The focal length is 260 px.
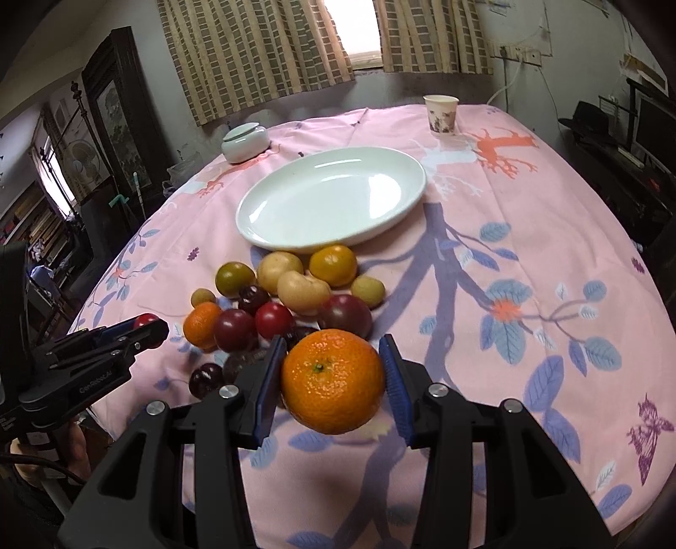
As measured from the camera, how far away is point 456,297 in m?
0.201

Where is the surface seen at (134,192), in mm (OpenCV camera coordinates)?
(-1453, -610, 1402)

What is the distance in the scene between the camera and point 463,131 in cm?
43.7

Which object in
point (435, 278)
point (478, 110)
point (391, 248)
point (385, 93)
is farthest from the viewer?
point (385, 93)

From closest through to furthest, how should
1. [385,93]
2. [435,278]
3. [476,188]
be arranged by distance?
1. [435,278]
2. [476,188]
3. [385,93]

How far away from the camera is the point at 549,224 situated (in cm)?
22.0

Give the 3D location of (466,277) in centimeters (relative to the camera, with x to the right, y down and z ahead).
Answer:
(11.7, 0.1, 21.1)

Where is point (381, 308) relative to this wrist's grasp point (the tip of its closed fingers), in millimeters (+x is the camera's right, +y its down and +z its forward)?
(38, -10, 87)

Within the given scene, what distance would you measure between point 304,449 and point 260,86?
141.3cm

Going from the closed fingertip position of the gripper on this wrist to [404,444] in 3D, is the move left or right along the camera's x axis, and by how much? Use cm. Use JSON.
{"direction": "right", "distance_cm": 3.9}

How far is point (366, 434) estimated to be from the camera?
0.134m

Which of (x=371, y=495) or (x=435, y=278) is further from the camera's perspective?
(x=435, y=278)

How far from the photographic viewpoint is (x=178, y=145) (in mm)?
1382

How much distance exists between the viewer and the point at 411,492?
0.102 meters

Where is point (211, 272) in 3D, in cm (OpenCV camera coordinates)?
(-16.0, -0.5, 31.1)

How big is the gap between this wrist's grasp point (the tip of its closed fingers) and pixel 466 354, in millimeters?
103

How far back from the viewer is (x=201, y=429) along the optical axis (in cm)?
5.4

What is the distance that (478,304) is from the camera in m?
0.189

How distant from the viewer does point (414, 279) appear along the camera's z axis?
22.7 cm

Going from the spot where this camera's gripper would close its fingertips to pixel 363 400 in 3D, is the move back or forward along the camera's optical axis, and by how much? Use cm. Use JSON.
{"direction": "back", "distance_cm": 4.3}

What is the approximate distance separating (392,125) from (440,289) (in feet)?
1.666

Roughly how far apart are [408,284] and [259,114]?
4.553ft

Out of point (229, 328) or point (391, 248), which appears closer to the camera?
point (229, 328)

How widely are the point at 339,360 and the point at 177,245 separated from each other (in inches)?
16.25

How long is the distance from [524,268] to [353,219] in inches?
7.80

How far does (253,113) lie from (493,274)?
1445mm

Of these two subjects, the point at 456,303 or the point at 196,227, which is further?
the point at 196,227
